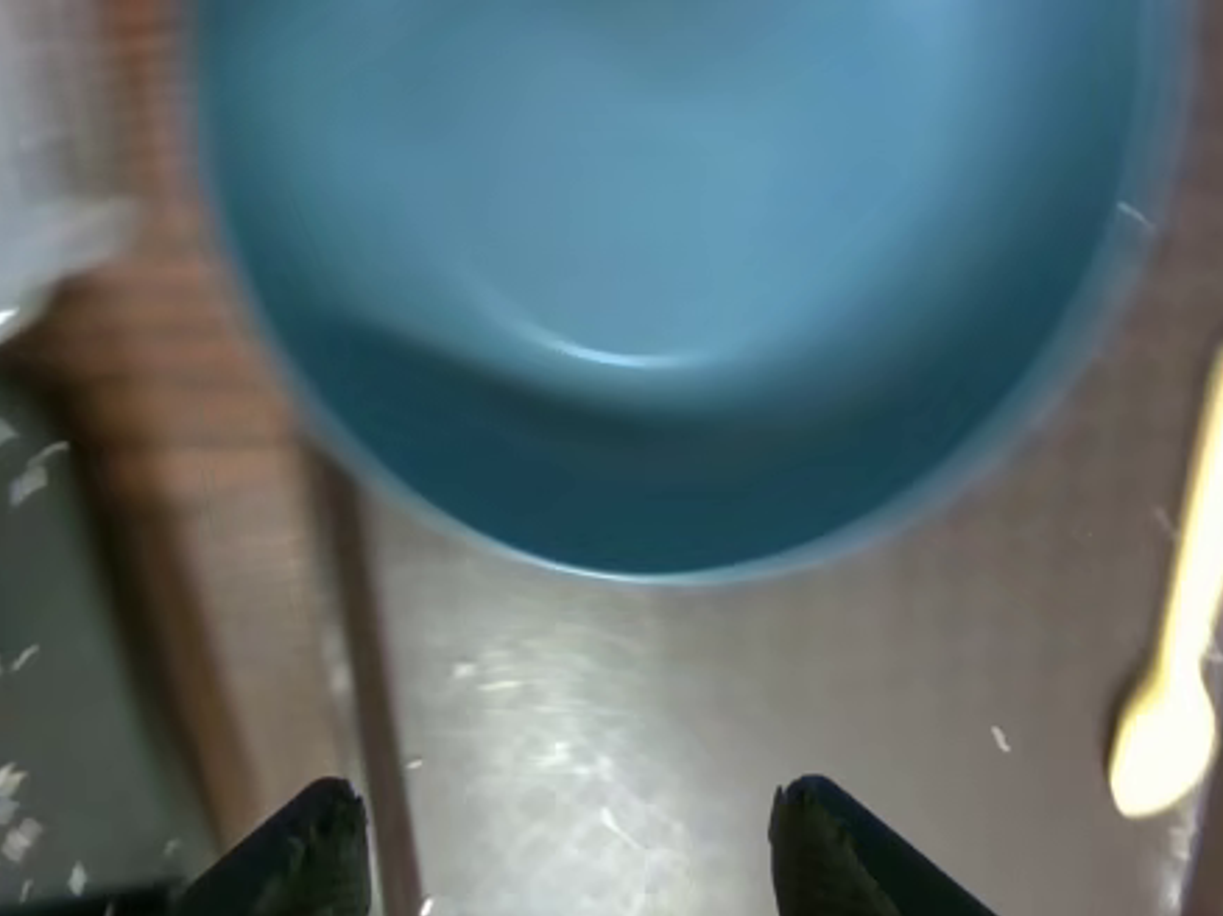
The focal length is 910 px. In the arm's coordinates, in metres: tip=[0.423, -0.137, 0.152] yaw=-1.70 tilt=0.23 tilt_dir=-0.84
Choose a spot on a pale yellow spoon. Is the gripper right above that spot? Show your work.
Pale yellow spoon: at (1160, 755)
Spot straight below the gripper: (480, 514)
Offset right in the picture ≈ 0.227 m
Offset up in the picture ≈ -0.103 m
Picture right, in the arm's axes = (cos(yaw), sin(yaw)) = (cos(-1.70), sin(-1.70)) = (-0.129, -0.992)
Picture up, in the arm's axes = (-sin(yaw), cos(yaw)) = (0.992, -0.129)
Move = offset right * picture right + offset up * picture up = 0.227 * (-0.129, -0.992) + (-0.103) * (0.992, -0.129) = (-0.131, -0.212) m
New position = tip + move = (0.423, -0.137) + (-0.131, -0.212) = (0.292, -0.349) m
Length of the move = sqrt((-0.131)^2 + (-0.212)^2) = 0.249 m
Lined up (within 0.02 m)? 0.249 >= 0.02, so no
